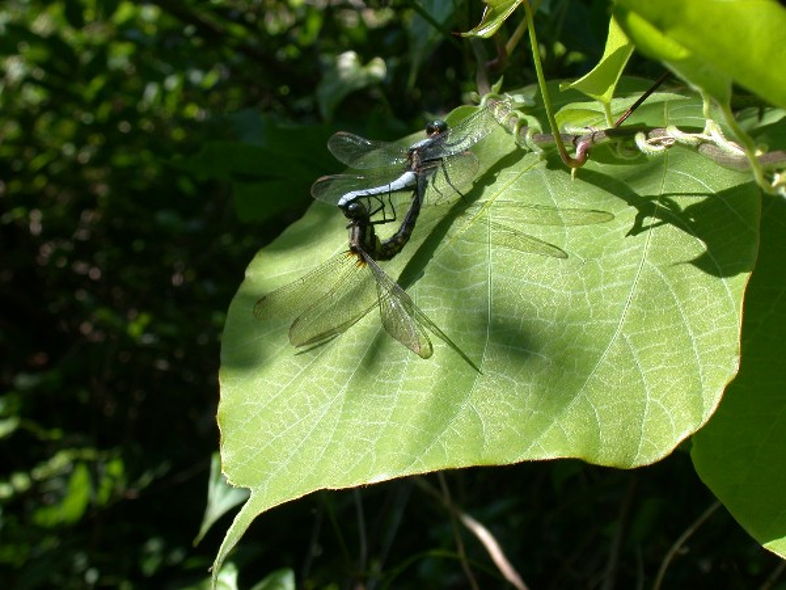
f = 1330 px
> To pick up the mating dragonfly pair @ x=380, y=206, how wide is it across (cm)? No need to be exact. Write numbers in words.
Eight centimetres.
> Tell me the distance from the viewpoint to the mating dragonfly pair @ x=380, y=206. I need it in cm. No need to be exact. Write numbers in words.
Forty-three centimetres.
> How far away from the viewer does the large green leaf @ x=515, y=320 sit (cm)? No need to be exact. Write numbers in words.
Thirty-eight centimetres.
